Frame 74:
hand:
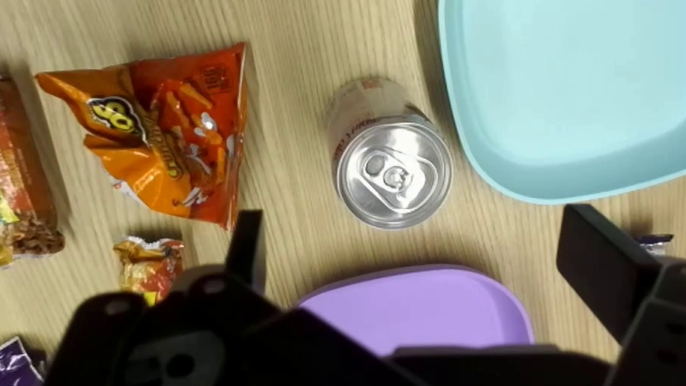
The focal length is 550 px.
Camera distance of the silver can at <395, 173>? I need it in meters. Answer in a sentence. The camera is separated from the silver can at <395, 173> by 0.250 m.
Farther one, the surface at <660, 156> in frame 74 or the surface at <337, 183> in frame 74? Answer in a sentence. Of the surface at <660, 156> in frame 74 and the surface at <337, 183> in frame 74, the one with the larger depth is the surface at <660, 156> in frame 74.
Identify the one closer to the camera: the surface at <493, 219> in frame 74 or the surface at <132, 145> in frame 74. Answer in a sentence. Weighing the surface at <493, 219> in frame 74 against the surface at <132, 145> in frame 74 for camera distance, the nearer is the surface at <132, 145> in frame 74.
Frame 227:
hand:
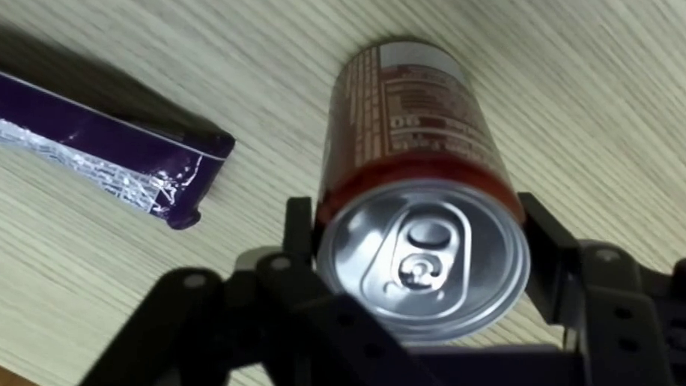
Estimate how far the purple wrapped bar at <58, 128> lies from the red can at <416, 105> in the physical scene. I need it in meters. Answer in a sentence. As the crow flies, the red can at <416, 105> to the purple wrapped bar at <58, 128> is 0.142 m.
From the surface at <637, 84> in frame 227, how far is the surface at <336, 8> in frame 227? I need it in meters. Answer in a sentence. The surface at <336, 8> in frame 227 lies at a distance from the surface at <637, 84> in frame 227 of about 0.121 m.
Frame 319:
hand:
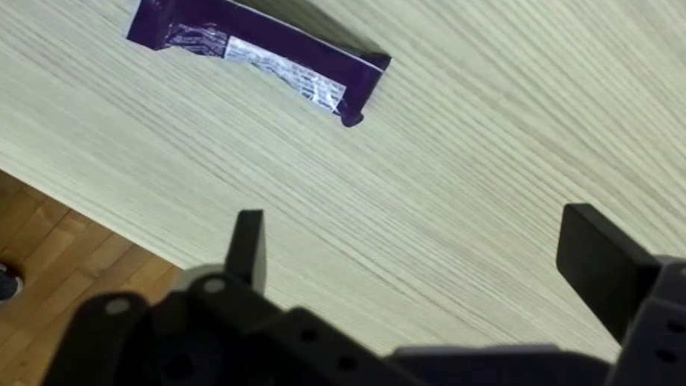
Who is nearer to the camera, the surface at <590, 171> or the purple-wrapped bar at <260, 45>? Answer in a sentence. Comparing the surface at <590, 171> with the purple-wrapped bar at <260, 45>, the nearer to the camera is the purple-wrapped bar at <260, 45>.
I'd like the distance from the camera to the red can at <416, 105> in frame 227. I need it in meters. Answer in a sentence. The camera sees the red can at <416, 105> in frame 227 at a depth of 0.162 m.
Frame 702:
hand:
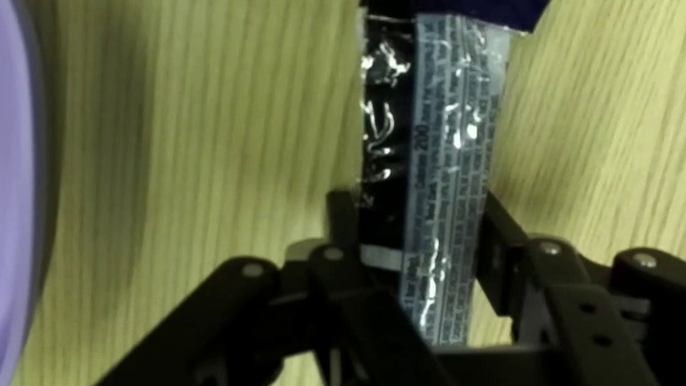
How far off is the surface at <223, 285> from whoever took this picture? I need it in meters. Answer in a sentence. The estimated depth of the surface at <223, 285> from the camera is 0.114 m.
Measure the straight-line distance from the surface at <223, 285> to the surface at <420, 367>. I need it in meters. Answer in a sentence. Measured point to point, the surface at <223, 285> and the surface at <420, 367> are 0.047 m apart.
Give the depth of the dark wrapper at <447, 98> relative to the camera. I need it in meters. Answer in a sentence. The dark wrapper at <447, 98> is at a depth of 0.143 m.
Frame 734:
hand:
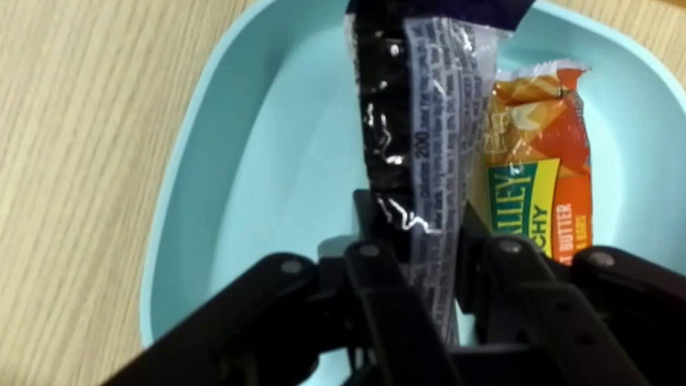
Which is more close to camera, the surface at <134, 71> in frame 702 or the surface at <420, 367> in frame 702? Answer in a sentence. For the surface at <134, 71> in frame 702 versus the surface at <420, 367> in frame 702, closer to the camera is the surface at <420, 367> in frame 702.
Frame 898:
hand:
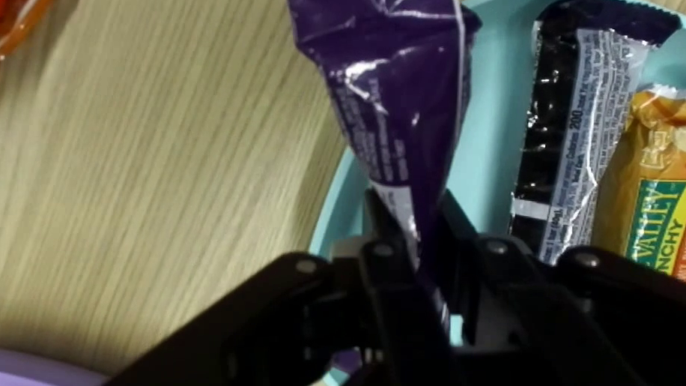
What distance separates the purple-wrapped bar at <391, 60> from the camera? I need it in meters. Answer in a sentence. Relative to the camera, the purple-wrapped bar at <391, 60> sits at a depth of 0.128 m.
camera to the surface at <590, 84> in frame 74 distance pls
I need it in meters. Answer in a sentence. The scene depth at the surface at <590, 84> in frame 74 is 0.354 m.
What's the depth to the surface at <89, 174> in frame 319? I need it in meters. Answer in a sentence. The range from the camera to the surface at <89, 174> in frame 319 is 0.369 m.
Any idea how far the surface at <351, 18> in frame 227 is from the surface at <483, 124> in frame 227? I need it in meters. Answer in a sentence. As the crow flies, the surface at <351, 18> in frame 227 to the surface at <483, 124> in frame 227 is 0.073 m.
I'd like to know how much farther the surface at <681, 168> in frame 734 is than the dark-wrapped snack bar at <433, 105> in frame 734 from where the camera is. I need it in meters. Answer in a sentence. With the dark-wrapped snack bar at <433, 105> in frame 734 set to zero depth, the surface at <681, 168> in frame 734 sits at 0.066 m.
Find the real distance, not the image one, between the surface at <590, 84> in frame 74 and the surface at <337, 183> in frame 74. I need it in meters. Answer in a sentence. As the crow flies, the surface at <590, 84> in frame 74 to the surface at <337, 183> in frame 74 is 0.198 m.
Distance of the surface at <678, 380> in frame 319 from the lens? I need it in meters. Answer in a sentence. From the lens, the surface at <678, 380> in frame 319 is about 0.086 m away.
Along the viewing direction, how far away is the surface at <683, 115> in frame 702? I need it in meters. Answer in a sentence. The distance between the lens and the surface at <683, 115> in frame 702 is 0.172 m.
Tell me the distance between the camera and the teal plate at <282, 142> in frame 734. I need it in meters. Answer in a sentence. The camera sees the teal plate at <282, 142> in frame 734 at a depth of 0.217 m.
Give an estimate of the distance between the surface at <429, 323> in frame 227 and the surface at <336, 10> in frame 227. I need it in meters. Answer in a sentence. The estimated distance from the surface at <336, 10> in frame 227 to the surface at <429, 323> in frame 227 is 0.124 m.
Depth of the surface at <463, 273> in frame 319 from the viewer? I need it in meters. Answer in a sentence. The depth of the surface at <463, 273> in frame 319 is 0.415 m.
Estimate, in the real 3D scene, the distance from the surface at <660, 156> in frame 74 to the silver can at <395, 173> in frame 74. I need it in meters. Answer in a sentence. The Euclidean distance from the surface at <660, 156> in frame 74 to the silver can at <395, 173> in frame 74 measures 0.213 m.
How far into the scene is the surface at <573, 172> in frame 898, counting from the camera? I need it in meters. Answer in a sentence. The camera is separated from the surface at <573, 172> in frame 898 by 0.211 m.
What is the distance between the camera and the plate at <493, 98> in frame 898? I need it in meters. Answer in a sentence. In camera coordinates, the plate at <493, 98> in frame 898 has a depth of 0.228 m.
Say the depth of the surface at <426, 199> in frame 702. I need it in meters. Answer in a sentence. Measured from the camera, the surface at <426, 199> in frame 702 is 0.151 m away.
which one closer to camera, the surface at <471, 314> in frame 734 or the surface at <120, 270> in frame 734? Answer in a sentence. Looking at the surface at <471, 314> in frame 734 and the surface at <120, 270> in frame 734, what sits nearer the lens is the surface at <471, 314> in frame 734.
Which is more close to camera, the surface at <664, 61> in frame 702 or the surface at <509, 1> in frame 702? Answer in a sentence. Comparing how far the surface at <664, 61> in frame 702 and the surface at <509, 1> in frame 702 are from the camera, the nearer is the surface at <509, 1> in frame 702.
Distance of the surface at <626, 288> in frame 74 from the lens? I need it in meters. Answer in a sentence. Looking through the camera, the surface at <626, 288> in frame 74 is about 0.134 m away.
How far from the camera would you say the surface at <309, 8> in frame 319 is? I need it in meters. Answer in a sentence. The range from the camera to the surface at <309, 8> in frame 319 is 0.305 m.
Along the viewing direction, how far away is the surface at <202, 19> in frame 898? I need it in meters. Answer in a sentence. The distance from the camera to the surface at <202, 19> in frame 898 comes out to 0.207 m.
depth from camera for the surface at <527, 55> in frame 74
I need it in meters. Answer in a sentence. By my estimate, the surface at <527, 55> in frame 74 is 0.345 m from the camera.
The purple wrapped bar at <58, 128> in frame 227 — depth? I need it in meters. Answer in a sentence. The purple wrapped bar at <58, 128> in frame 227 has a depth from the camera of 0.209 m.
